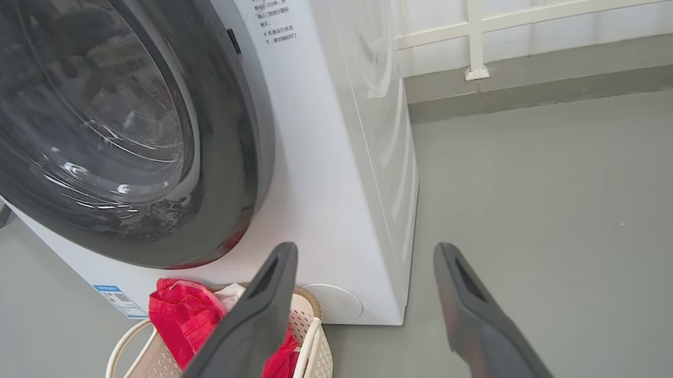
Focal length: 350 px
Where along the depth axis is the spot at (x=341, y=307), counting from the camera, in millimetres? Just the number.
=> 554
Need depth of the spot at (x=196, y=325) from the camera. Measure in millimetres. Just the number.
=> 528
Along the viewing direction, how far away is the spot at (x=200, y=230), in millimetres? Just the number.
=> 438
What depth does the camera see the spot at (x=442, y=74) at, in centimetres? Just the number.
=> 133.5
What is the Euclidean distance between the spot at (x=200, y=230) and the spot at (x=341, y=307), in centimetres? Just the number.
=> 25.4
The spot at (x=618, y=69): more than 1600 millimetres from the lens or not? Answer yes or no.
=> no
